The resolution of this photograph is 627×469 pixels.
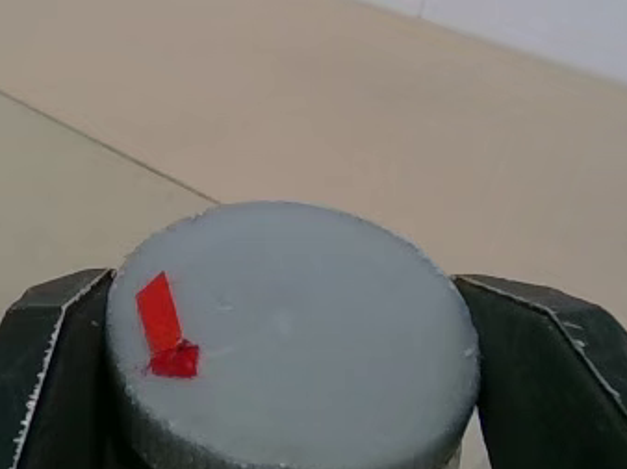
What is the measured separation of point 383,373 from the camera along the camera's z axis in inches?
3.27

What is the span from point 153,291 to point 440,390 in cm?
3.5

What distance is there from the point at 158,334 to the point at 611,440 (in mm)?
46

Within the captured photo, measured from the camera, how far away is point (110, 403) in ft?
0.266

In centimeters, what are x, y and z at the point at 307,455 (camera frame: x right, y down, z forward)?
(-0.1, 2.2, 7.4)

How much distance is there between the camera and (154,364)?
7.9 cm

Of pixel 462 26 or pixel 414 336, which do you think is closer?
pixel 414 336

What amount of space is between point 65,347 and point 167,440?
0.046 feet

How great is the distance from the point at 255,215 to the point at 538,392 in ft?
0.139

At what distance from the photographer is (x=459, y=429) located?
8.2 centimetres

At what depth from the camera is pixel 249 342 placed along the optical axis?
83mm

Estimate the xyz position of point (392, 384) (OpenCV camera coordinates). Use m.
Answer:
(0.008, 0.016, 0.082)

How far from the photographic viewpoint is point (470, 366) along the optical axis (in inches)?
3.41

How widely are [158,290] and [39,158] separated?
312mm

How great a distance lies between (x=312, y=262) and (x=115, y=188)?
0.283 meters

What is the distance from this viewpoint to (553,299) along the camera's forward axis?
84mm

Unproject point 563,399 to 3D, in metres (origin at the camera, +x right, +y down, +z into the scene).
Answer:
(0.024, 0.016, 0.074)

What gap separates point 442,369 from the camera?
85 mm

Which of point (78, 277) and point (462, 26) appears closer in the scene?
point (78, 277)

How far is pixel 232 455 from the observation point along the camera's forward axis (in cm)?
7.2
